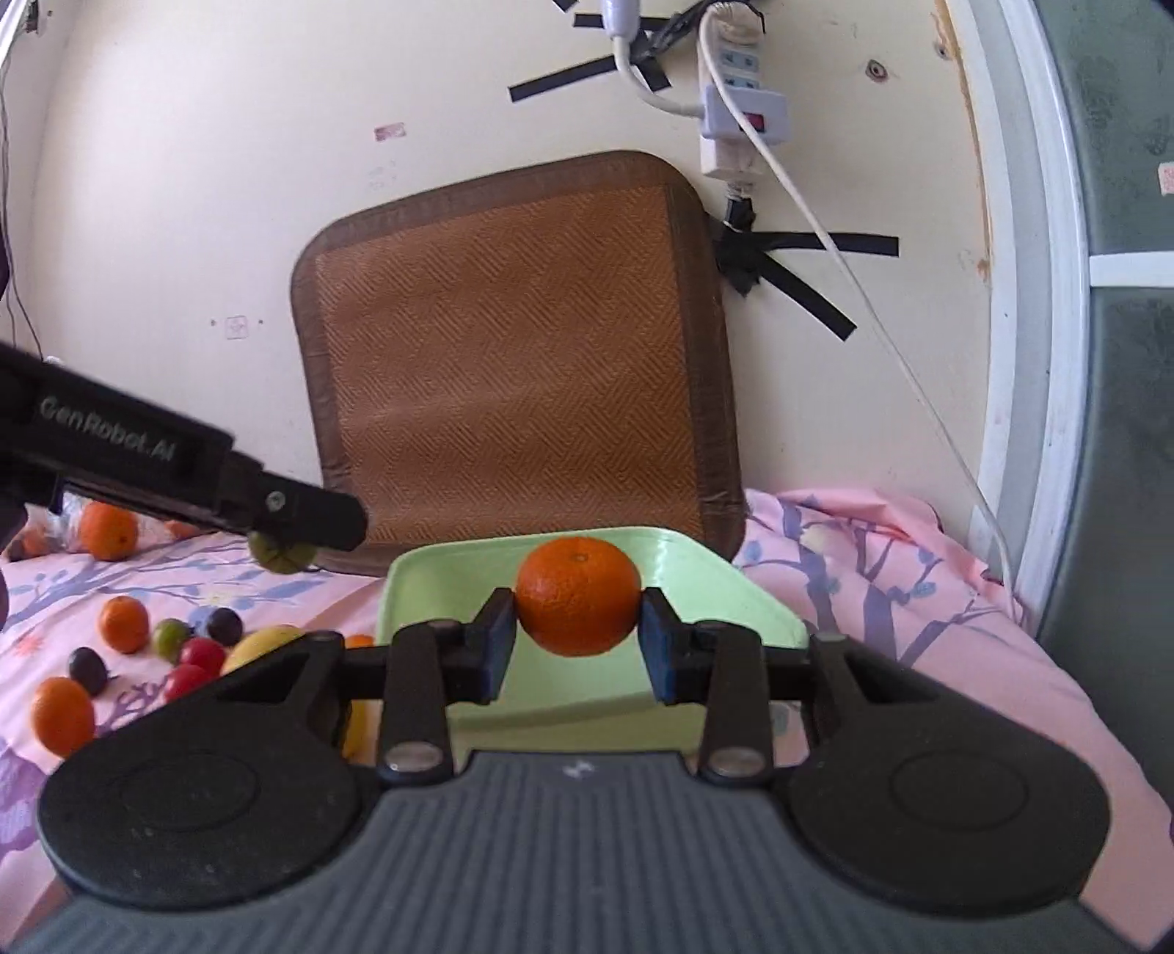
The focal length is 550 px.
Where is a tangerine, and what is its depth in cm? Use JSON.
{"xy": [577, 591], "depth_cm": 12.4}
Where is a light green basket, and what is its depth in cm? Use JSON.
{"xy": [454, 591], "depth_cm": 31.3}
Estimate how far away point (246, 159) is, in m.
0.449
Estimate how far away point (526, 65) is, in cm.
39.4
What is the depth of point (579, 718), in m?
0.167
